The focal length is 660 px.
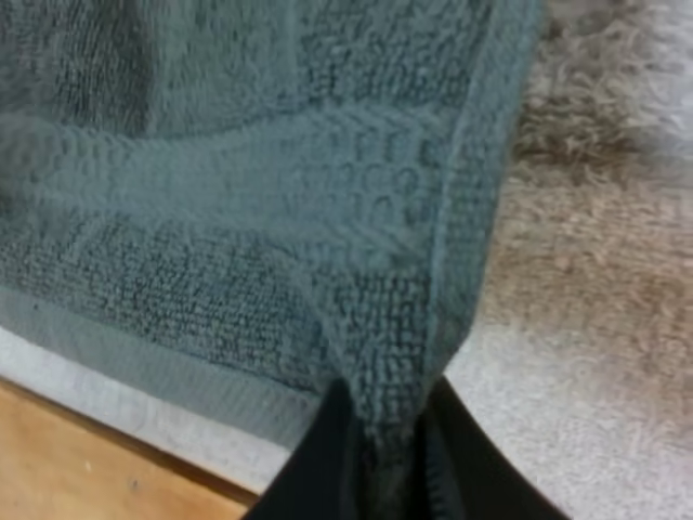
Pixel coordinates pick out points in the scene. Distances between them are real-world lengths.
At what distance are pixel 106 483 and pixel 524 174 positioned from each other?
0.250 meters

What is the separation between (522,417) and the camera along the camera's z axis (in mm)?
187

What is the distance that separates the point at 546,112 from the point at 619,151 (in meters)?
0.020

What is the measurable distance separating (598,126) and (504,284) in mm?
48

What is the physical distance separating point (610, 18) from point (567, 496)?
0.409 feet

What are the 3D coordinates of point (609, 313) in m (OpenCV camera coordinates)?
(0.064, 0.011, 0.167)

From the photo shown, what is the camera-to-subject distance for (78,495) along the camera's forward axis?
1.088 ft

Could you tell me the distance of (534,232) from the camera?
0.567 ft

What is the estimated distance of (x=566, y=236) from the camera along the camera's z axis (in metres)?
0.169

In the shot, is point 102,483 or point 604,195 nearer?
point 604,195

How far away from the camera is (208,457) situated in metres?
0.268

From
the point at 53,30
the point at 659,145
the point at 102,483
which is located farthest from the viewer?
the point at 102,483

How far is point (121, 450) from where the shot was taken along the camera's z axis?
0.301 metres

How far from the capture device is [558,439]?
0.597 ft

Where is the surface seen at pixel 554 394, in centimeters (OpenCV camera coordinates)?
(5.4, 3.4, 18.0)

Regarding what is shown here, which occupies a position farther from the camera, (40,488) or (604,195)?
(40,488)

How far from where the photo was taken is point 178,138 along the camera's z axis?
0.168 m

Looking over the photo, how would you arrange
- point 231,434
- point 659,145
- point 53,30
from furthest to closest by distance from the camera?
1. point 231,434
2. point 53,30
3. point 659,145

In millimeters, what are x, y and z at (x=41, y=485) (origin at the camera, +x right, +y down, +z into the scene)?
(-165, 114, 351)

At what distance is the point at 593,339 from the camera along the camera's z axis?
0.170m

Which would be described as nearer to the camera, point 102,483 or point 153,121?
point 153,121

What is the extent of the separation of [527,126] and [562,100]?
10mm

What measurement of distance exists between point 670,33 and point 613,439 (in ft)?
0.329
